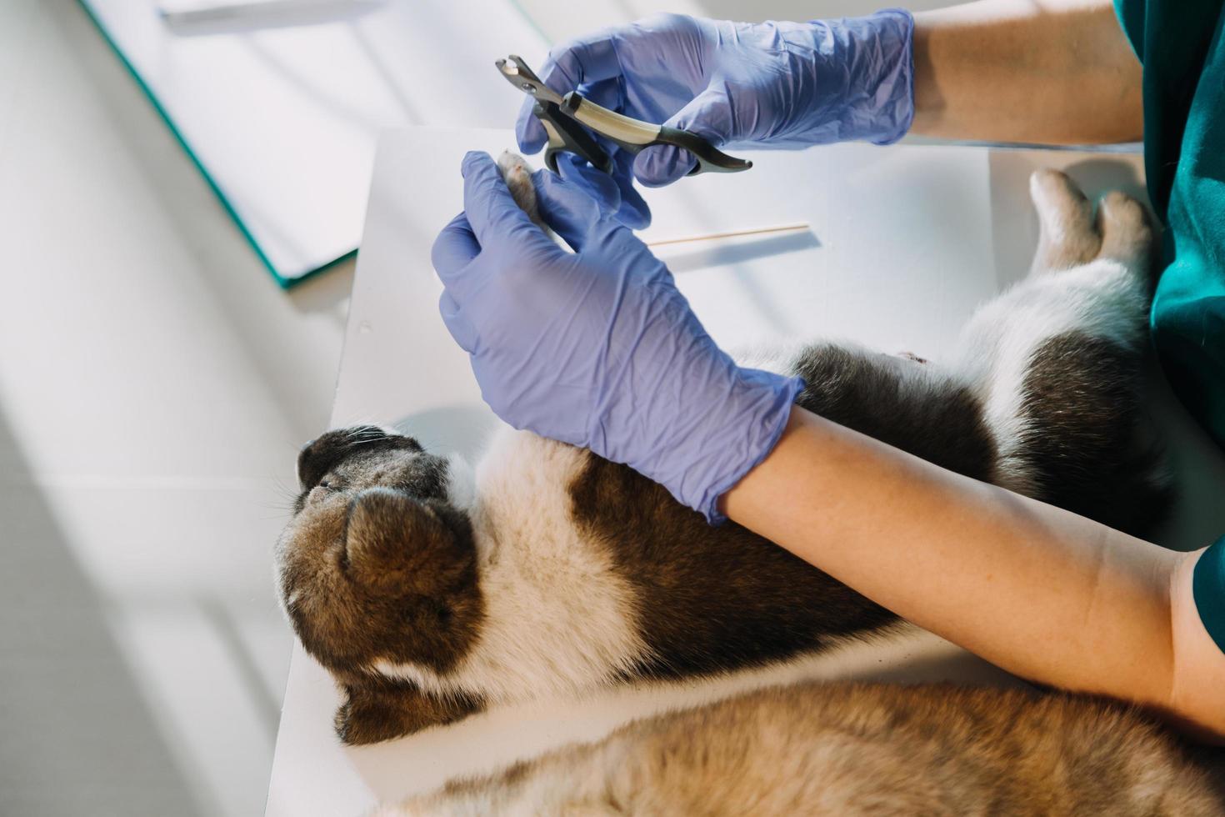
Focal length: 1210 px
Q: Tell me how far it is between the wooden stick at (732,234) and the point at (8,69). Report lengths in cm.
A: 55.4
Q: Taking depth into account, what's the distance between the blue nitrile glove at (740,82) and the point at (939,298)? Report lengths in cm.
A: 14.3
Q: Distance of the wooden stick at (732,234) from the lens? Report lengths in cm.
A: 61.4
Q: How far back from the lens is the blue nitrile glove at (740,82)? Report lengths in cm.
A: 56.1
